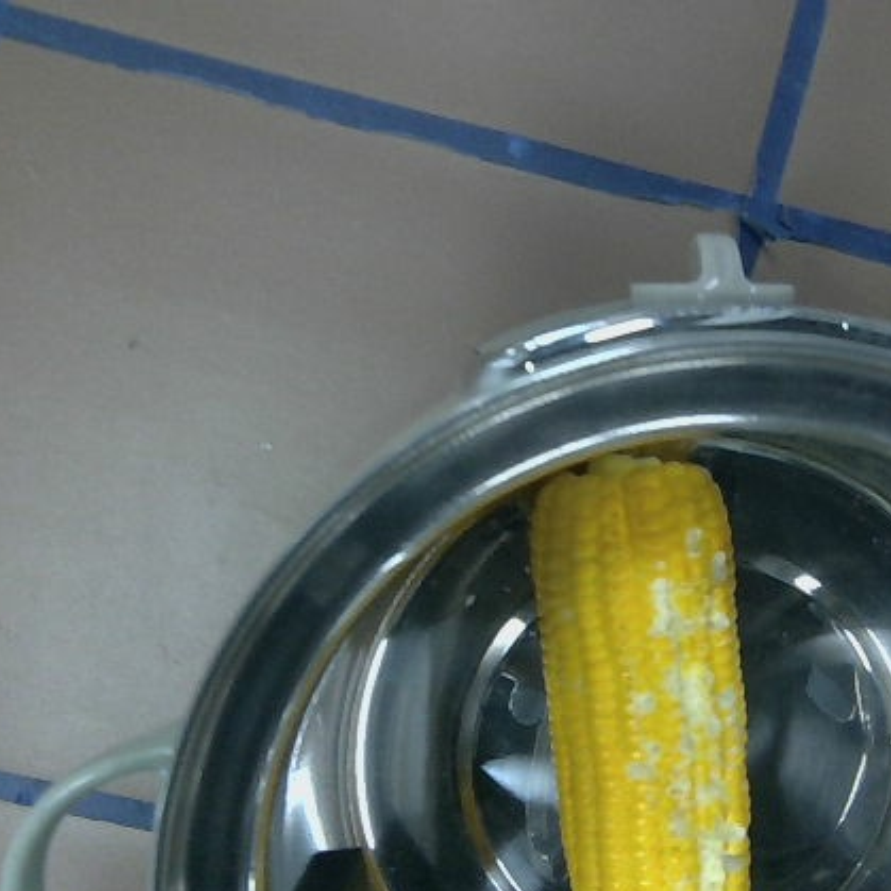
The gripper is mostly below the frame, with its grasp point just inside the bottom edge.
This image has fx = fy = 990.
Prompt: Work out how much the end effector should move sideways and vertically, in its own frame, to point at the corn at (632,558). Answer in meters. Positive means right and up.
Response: [-0.002, 0.039]

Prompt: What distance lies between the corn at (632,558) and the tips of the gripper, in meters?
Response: 0.086

